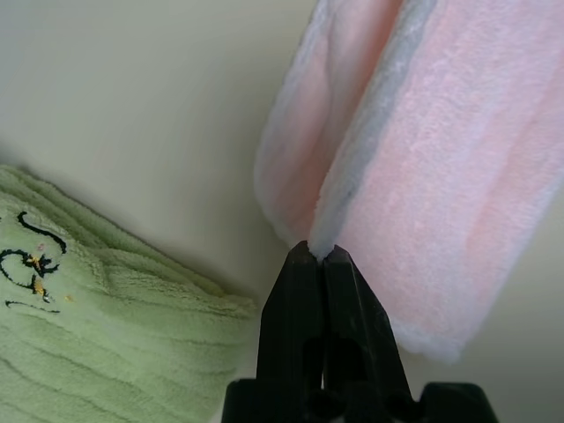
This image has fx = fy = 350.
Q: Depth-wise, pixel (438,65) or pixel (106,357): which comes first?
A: Pixel (438,65).
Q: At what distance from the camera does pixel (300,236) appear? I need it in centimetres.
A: 17.8 cm.
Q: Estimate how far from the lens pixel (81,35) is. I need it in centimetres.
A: 18.8 cm.
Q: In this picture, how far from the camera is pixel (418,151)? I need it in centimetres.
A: 14.2 cm.
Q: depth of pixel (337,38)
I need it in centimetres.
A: 15.8 cm.
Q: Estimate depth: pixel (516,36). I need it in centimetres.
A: 14.0 cm.
